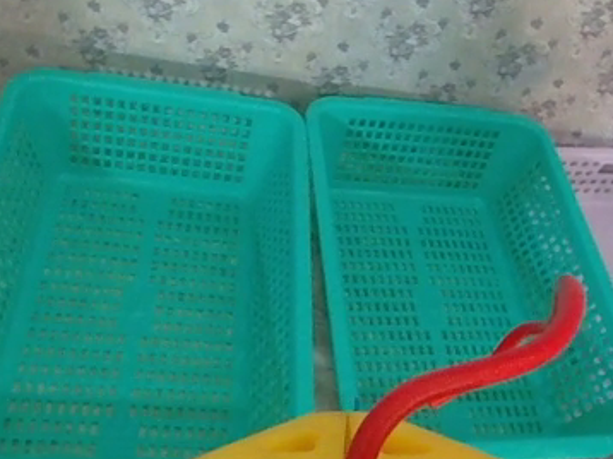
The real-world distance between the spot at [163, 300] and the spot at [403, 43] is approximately 33.0cm.
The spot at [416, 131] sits 68.2cm from the camera.
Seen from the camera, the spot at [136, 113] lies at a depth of 62.5cm.
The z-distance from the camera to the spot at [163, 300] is 60.4cm.
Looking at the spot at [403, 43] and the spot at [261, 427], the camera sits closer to the spot at [261, 427].
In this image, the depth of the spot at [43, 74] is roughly 59.1cm.
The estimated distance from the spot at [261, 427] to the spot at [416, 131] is 33.3cm.
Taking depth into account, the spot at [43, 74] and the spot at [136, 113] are 8.5cm apart.
